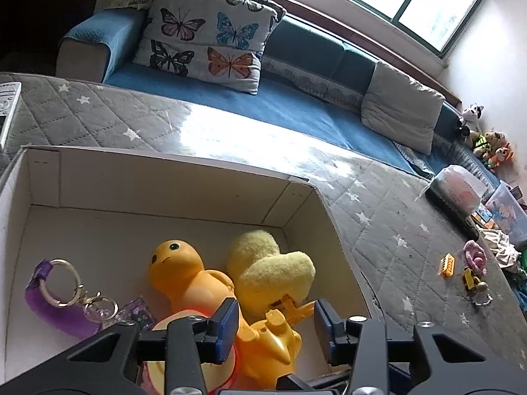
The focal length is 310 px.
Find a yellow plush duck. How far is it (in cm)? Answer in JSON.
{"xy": [269, 279], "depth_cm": 22.9}
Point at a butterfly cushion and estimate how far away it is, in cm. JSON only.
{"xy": [204, 32], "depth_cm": 118.0}
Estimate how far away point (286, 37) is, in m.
1.480
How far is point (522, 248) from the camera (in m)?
1.484
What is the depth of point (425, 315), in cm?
36.0
